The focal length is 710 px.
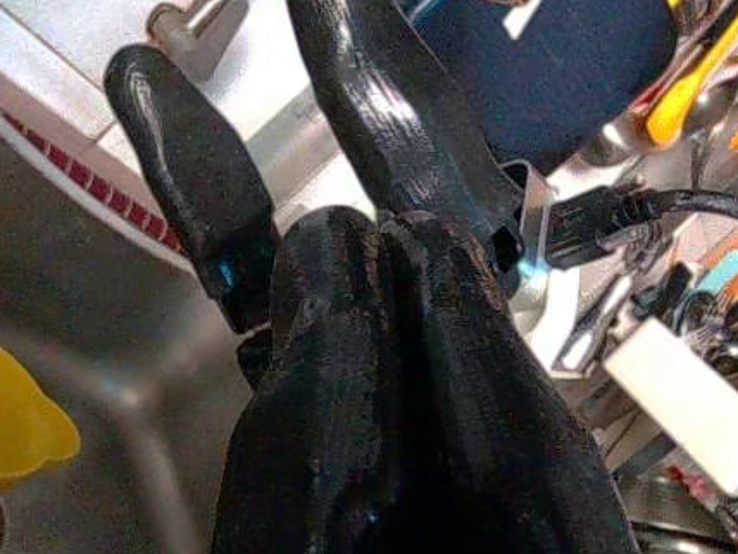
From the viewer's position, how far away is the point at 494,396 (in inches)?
2.49

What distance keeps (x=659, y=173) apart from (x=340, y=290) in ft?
2.85

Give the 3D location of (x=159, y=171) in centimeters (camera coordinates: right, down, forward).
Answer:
(-4.3, -2.1, 13.6)

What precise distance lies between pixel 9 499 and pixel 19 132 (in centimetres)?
23.4

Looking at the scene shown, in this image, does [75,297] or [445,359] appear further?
[75,297]

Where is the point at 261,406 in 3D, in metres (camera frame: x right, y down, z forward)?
(-0.010, 0.012, 0.065)

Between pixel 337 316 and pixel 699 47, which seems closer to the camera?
pixel 337 316

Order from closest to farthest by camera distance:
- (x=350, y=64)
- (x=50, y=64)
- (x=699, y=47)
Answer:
(x=350, y=64)
(x=50, y=64)
(x=699, y=47)

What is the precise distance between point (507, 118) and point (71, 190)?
0.38m

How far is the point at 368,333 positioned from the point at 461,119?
0.08 metres

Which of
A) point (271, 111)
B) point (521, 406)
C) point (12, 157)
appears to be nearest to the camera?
point (521, 406)

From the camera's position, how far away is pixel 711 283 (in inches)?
37.19

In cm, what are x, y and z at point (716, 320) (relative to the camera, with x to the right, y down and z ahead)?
(48.1, 5.9, 97.5)

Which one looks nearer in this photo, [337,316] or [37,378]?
[337,316]

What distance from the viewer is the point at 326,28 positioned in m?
0.12

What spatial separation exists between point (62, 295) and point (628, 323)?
0.72 m

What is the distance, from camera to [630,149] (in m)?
0.74

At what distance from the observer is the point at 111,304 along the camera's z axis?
1.717 feet

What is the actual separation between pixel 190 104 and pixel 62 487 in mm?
422

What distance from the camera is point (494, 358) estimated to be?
0.07m

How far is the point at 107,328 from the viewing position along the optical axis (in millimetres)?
538

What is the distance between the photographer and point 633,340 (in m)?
0.90

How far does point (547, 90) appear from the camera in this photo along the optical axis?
60.7cm
